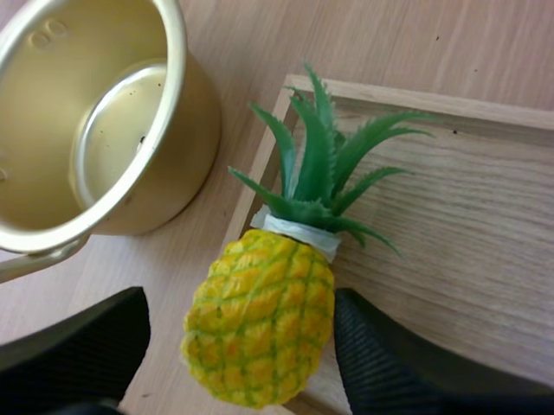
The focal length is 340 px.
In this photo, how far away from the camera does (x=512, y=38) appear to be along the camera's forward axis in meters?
0.162

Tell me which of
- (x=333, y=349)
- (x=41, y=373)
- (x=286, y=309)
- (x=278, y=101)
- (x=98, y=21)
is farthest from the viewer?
(x=98, y=21)

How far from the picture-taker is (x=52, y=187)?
0.756ft

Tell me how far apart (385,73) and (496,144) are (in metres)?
0.070

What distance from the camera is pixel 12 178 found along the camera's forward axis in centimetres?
21.2

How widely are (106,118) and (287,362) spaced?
23.1cm

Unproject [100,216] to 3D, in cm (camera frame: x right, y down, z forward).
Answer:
(-8.0, 0.3, 14.9)

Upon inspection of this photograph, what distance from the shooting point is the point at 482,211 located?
14.5 centimetres

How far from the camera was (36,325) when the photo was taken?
9.70 inches

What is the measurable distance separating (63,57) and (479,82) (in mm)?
259

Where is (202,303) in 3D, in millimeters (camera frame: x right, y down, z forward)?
(-28, 34, 124)

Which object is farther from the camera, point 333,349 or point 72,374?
point 333,349

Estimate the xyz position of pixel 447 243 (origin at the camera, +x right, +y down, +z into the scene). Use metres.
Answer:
(0.075, 0.014, 0.147)

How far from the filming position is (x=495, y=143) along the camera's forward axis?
0.147 meters

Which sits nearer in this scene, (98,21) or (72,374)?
(72,374)

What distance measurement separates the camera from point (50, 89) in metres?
0.235

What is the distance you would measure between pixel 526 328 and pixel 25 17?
318 millimetres

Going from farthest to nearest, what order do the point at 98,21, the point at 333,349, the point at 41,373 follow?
1. the point at 98,21
2. the point at 333,349
3. the point at 41,373

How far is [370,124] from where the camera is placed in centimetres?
12.7

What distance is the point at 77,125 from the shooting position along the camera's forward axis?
10.08 inches

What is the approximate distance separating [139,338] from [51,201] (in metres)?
0.165

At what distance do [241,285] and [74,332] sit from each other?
2.09 inches

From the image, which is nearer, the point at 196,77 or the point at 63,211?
the point at 196,77
